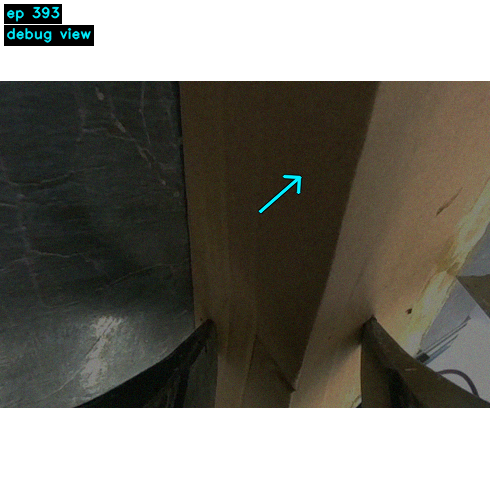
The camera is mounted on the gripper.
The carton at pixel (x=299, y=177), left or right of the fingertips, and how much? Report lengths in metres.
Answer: right: 0.003 m
